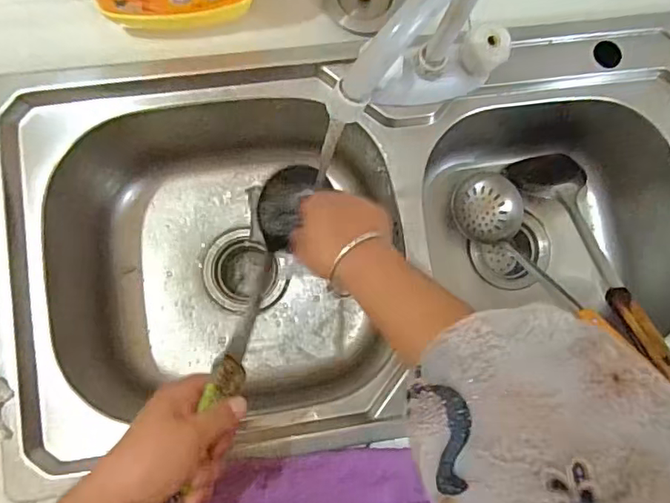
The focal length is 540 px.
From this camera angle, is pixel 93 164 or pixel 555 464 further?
pixel 93 164

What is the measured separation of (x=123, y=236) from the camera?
670 millimetres

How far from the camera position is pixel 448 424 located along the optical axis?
34.1 centimetres

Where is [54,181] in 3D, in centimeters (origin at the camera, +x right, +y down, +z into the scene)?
(-28.0, -6.9, 54.9)

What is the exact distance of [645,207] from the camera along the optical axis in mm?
638

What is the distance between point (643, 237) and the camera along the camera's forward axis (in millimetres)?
646

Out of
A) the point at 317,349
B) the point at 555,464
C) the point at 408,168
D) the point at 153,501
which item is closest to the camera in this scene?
the point at 555,464

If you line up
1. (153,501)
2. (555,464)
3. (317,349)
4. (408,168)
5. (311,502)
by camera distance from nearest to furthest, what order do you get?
(555,464) → (153,501) → (311,502) → (408,168) → (317,349)

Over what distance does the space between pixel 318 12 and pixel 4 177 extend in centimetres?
35.2

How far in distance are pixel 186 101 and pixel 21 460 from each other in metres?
0.375

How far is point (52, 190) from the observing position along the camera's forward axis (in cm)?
54.7

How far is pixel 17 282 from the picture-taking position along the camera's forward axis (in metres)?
0.518

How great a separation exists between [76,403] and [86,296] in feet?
0.462

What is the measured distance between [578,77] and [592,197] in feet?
0.625

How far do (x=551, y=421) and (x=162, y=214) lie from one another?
1.758ft

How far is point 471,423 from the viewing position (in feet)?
1.108

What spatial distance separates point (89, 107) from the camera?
0.558 metres

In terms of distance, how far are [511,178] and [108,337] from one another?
553 millimetres

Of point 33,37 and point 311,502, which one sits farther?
point 33,37

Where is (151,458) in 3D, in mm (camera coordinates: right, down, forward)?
(-117, 133, 348)

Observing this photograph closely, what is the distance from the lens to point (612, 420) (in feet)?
1.056

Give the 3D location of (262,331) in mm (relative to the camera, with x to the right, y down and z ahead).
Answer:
(-91, 103, 693)

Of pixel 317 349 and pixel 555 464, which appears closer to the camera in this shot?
pixel 555 464
